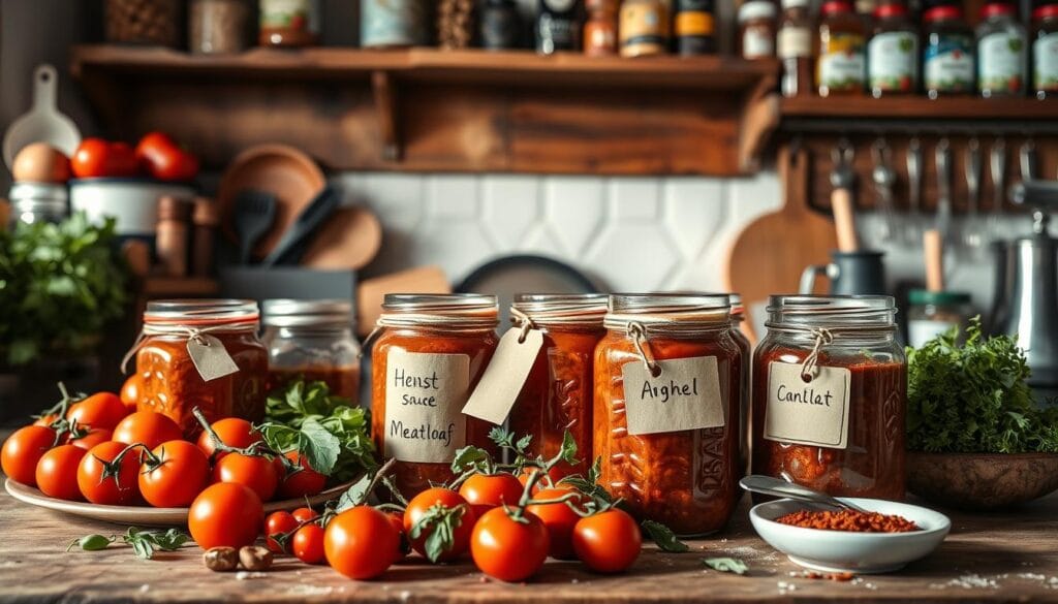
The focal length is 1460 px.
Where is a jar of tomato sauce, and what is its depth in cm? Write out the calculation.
Location: (671, 408)
Edge pixels: (660, 294), (679, 533)
Size in the image = √((679 - 660)² + (533 - 294)²) = 240 px
Physical size ≈ 16.8 cm
Depth = focal length · physical size / size in the image = 1460 · 16.8 / 240 = 102.2 cm
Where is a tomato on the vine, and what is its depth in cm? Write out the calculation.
Location: (440, 512)
Edge pixels: (415, 495), (466, 551)
Size in the image = √((466 - 415)² + (551 - 495)²) = 76 px
Physical size ≈ 4.9 cm
Depth = focal length · physical size / size in the image = 1460 · 4.9 / 76 = 94.1 cm
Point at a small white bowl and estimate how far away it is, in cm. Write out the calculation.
Location: (850, 542)
Edge pixels: (757, 533), (941, 540)
Size in the image = √((941 - 757)² + (540 - 533)²) = 184 px
Physical size ≈ 11.8 cm
Depth = focal length · physical size / size in the image = 1460 · 11.8 / 184 = 93.6 cm
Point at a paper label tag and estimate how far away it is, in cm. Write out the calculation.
Location: (426, 405)
Edge pixels: (422, 462), (430, 353)
Size in the image = √((430 - 422)² + (462 - 353)²) = 109 px
Physical size ≈ 8.0 cm
Depth = focal length · physical size / size in the image = 1460 · 8.0 / 109 = 107.2 cm
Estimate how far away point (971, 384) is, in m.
1.139
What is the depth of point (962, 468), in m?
1.100
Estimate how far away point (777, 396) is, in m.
1.052
